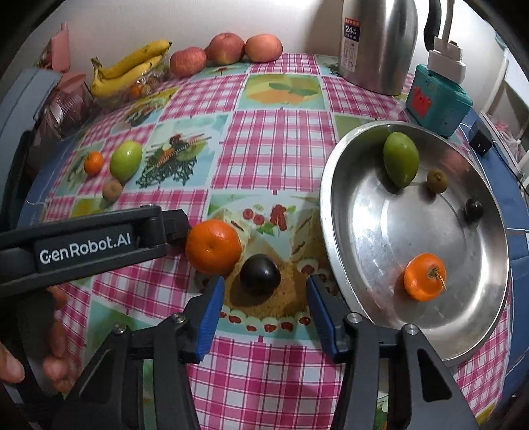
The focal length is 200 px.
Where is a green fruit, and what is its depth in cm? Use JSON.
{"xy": [401, 154], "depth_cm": 14.4}
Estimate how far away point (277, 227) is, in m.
0.162
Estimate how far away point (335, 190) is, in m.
0.141
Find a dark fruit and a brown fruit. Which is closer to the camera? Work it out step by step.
Dark fruit: at (260, 272), depth ~ 12.8 cm
Brown fruit: at (112, 189), depth ~ 18.4 cm
Depths: 12.8 < 18.4
Answer: dark fruit
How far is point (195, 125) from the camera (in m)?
0.228
